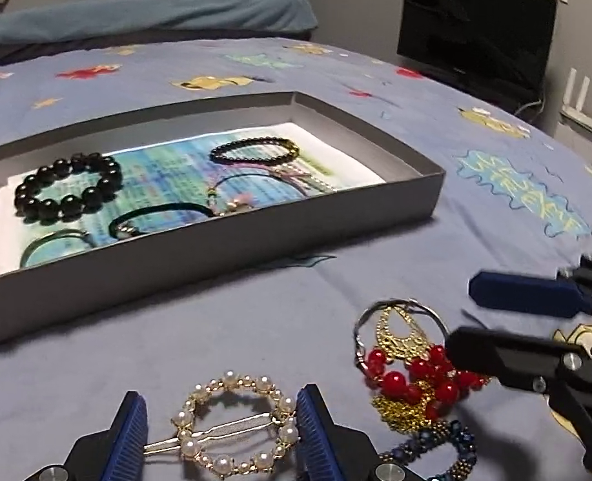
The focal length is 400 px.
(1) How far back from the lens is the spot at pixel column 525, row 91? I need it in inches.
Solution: 48.9
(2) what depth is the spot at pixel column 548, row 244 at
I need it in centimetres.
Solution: 28.6
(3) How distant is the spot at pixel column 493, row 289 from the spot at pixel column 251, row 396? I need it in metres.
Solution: 0.116
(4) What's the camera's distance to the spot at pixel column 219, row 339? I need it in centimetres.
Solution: 15.9
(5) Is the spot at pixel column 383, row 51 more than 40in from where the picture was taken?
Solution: yes
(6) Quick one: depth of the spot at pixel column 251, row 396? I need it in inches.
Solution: 5.3
